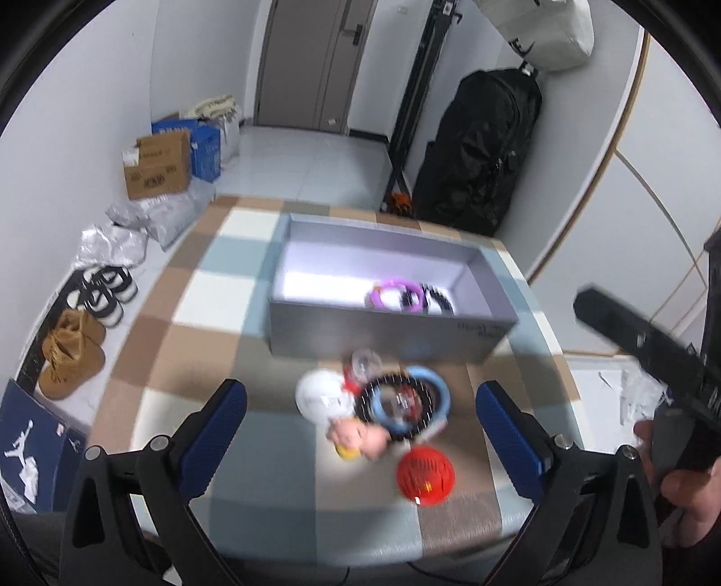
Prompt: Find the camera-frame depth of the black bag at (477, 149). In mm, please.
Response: It's roughly 429 millimetres from the lens.

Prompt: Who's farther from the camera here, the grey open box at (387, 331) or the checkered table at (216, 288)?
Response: Looks like the checkered table.

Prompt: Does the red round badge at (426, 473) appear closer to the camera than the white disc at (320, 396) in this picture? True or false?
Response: True.

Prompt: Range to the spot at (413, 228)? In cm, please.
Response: Approximately 36.7 centimetres.

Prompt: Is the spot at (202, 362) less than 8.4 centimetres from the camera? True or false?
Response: False.

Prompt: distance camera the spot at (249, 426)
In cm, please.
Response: Roughly 15.8 centimetres from the viewpoint.

